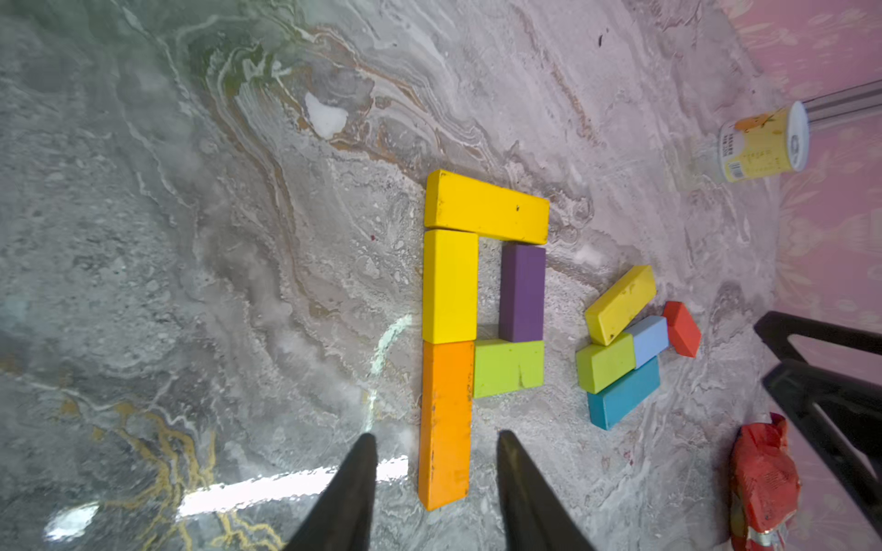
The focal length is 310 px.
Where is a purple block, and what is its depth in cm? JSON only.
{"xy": [522, 285], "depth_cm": 16.4}
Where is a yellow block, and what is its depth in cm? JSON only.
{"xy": [470, 205], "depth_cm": 14.1}
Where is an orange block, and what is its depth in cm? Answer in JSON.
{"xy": [448, 360], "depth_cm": 14.4}
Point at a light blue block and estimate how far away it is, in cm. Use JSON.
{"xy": [617, 400], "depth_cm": 22.3}
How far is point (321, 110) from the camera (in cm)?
11.1
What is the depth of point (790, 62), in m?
0.345
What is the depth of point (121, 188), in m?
0.089
